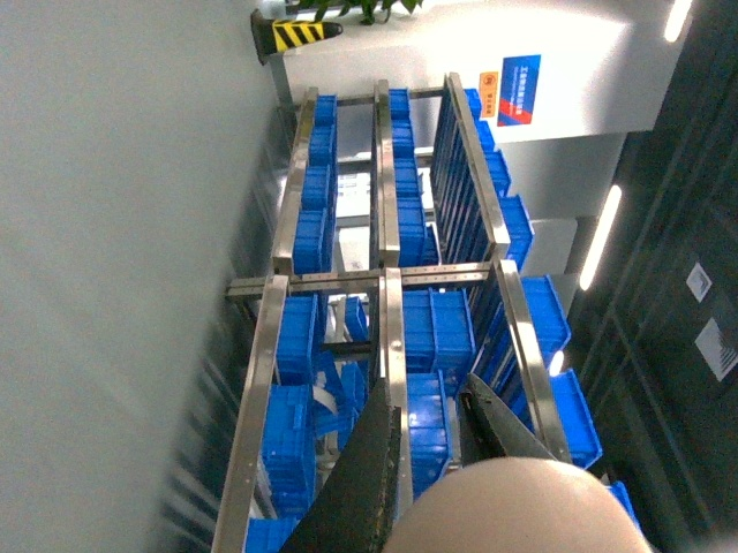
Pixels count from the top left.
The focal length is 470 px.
- the spot at (392, 442) observed depth: 8.6cm
- the spot at (486, 398) depth estimate: 9.9cm
- estimated depth of the spot at (460, 498): 7.4cm
- the spot at (592, 501) depth: 6.9cm
- 3D dist the spot at (475, 531) to the spot at (511, 430): 2.2cm
- sensor-to-spot at (475, 531) distance: 6.9cm
- the spot at (511, 430) camera distance: 8.6cm
